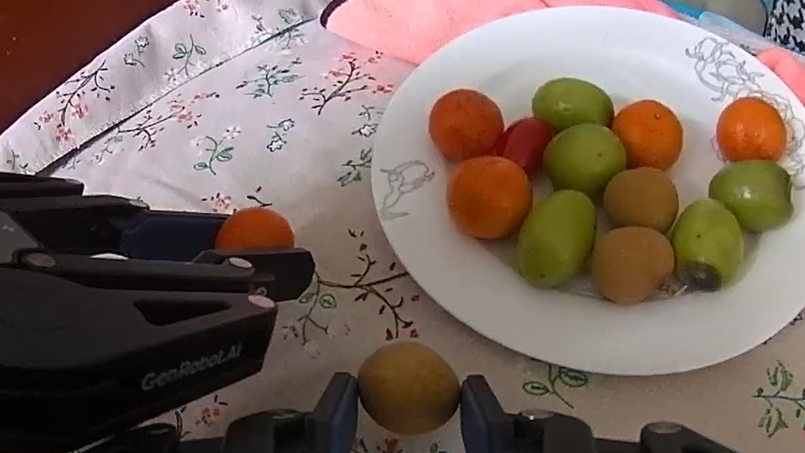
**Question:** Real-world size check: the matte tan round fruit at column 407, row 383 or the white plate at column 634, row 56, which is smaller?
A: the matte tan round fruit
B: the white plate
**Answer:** A: the matte tan round fruit

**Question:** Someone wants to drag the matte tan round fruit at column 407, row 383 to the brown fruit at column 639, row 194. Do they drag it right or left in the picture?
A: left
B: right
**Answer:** B: right

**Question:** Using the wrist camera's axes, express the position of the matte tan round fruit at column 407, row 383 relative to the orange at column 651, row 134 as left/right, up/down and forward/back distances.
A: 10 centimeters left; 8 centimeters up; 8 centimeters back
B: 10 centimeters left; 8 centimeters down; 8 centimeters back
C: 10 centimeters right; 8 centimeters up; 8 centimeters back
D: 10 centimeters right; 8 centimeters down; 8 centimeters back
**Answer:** B: 10 centimeters left; 8 centimeters down; 8 centimeters back

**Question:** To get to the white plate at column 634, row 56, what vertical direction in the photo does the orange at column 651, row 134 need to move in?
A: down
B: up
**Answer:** B: up

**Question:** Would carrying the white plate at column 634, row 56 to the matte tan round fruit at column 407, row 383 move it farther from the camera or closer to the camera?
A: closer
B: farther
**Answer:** A: closer

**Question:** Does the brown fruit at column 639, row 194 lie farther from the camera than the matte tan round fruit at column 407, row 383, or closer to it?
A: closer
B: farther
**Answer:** B: farther

